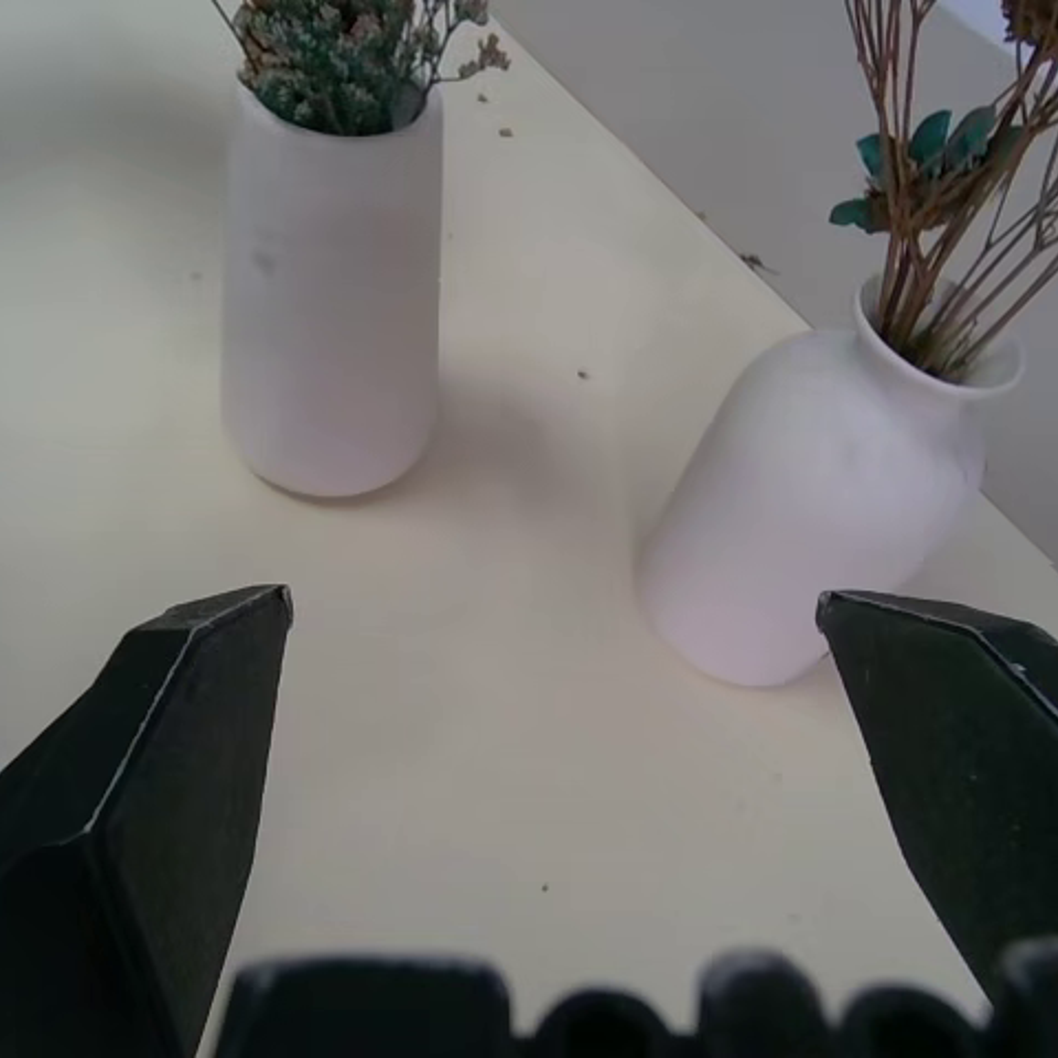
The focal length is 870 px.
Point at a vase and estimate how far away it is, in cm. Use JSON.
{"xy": [836, 463], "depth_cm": 23.9}
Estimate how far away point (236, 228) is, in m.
0.253
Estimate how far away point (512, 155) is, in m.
0.500
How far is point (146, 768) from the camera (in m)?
0.064
